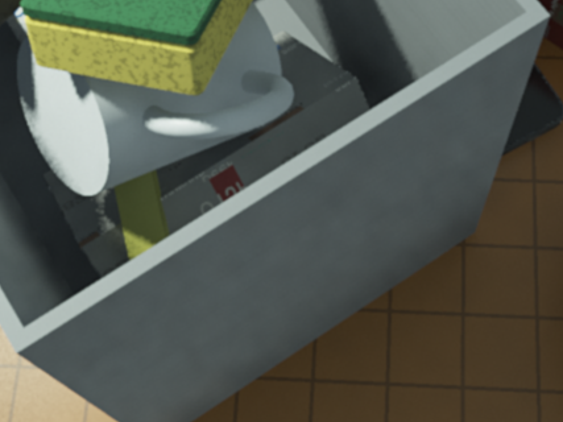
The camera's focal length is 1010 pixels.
The distance between the lens and the block at column 141, row 212 is 17.7 in.
The camera's distance to the surface at column 191, row 338 comes out to 15.5 in.
The camera sees the surface at column 266, row 28 at a depth of 17.2 in.
Taking depth into account, the block at column 141, row 212 and the surface at column 290, row 45 are 5.4 in apart.
The distance from the surface at column 447, row 67 to the surface at column 492, row 344 is 9.0 in.
Relative to the camera, the surface at column 492, row 344 sits at a depth of 20.2 in.
The distance from the surface at column 266, row 28 to the surface at column 309, row 5 is 4.8 in.
Between the surface at column 290, row 45 and the surface at column 447, row 67, the one that lies farther from the camera is the surface at column 290, row 45.
